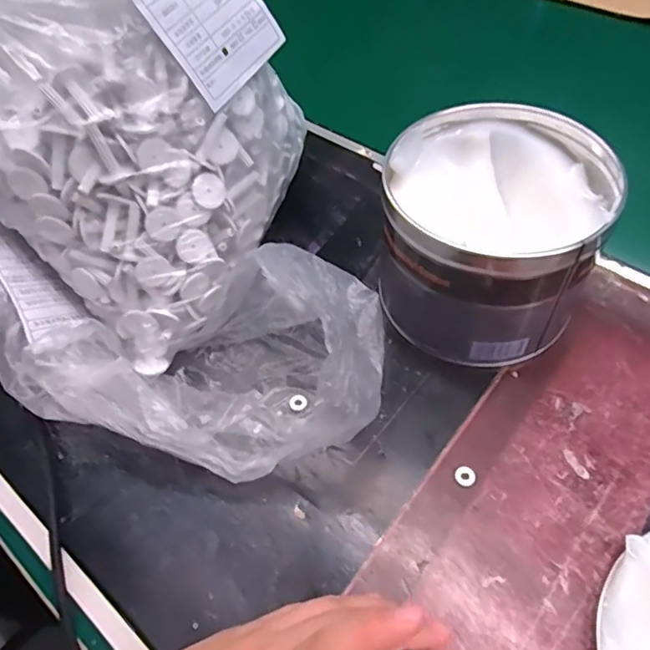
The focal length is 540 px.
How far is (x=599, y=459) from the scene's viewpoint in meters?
0.303

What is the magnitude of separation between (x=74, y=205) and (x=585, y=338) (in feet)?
1.036

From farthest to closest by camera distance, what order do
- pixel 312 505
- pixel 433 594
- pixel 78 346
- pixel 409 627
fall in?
pixel 78 346 → pixel 312 505 → pixel 433 594 → pixel 409 627

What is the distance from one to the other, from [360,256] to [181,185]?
0.148 m

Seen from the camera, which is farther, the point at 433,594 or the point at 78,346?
the point at 78,346

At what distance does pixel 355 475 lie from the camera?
1.007 ft

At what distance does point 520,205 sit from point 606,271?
8.8 cm

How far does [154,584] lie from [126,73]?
26.2 cm

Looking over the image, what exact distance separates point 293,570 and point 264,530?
26 mm

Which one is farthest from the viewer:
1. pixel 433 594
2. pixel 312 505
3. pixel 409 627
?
pixel 312 505

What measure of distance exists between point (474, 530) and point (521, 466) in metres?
0.046

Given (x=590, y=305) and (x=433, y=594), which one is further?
(x=590, y=305)

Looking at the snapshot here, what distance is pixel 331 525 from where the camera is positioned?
0.292m

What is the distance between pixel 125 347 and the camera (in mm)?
342

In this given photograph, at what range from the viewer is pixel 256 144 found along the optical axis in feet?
1.094

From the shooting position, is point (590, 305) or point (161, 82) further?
point (590, 305)

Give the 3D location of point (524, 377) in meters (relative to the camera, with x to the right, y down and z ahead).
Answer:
(0.123, 0.032, 0.335)

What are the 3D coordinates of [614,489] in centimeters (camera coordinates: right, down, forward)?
(15.6, 8.8, 29.3)

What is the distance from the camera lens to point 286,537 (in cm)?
29.1

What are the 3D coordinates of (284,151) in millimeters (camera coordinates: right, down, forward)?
(-28, -118, 371)

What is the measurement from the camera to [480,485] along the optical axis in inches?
11.74

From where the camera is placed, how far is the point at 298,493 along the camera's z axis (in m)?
0.304

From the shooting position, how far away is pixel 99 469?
319mm
